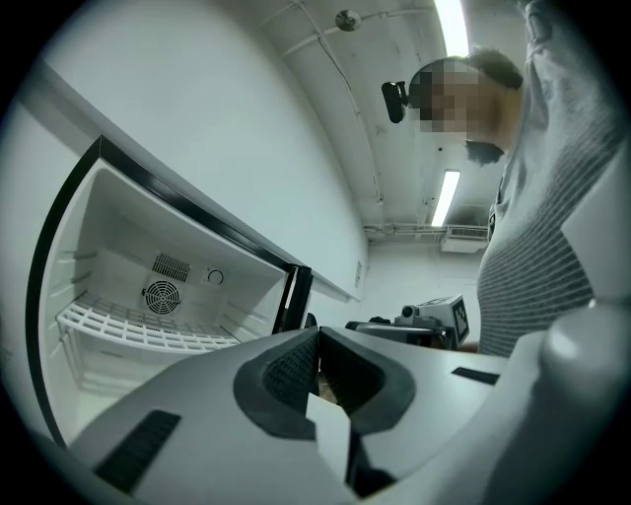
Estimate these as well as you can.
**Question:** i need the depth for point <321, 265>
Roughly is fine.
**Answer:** It's about 1.61 m away.

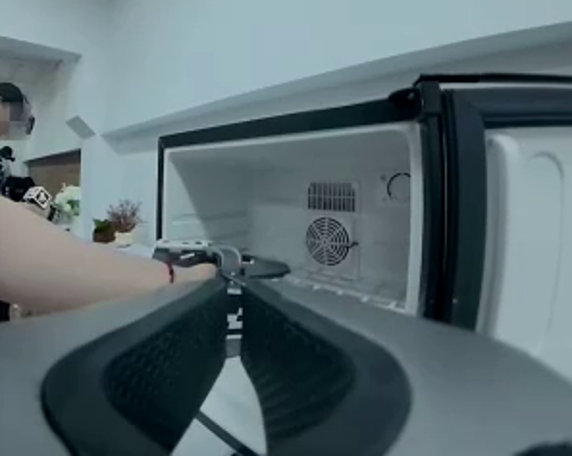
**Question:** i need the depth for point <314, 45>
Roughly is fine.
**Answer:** It's about 0.80 m away.

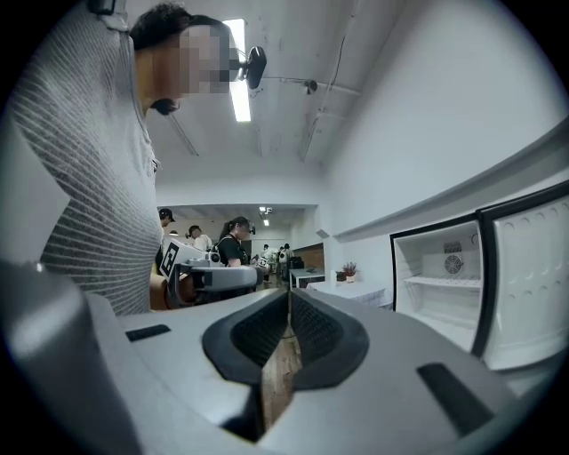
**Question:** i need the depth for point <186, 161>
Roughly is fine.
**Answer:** It's about 2.35 m away.

